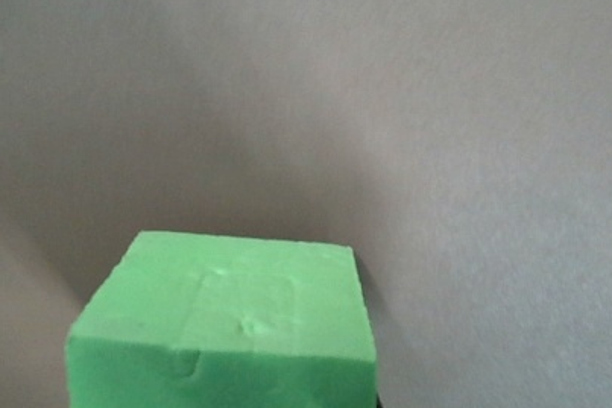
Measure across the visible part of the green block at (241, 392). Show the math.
Physical size ≈ 5.8 cm
Opposite edges: (70, 392), (375, 392)
Size in the image = 375 − 70 = 305 px
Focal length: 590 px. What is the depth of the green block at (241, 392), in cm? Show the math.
Distance from the camera = focal length × physical size ÷ size in the image = 590 × 5.8 ÷ 305 = 11.2 cm
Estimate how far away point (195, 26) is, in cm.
16.6
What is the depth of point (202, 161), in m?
0.175
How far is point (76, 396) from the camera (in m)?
0.114
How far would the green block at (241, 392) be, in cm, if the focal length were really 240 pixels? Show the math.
Distance from the camera = focal length × physical size ÷ size in the image = 240 × 5.8 ÷ 305 = 4.6 cm
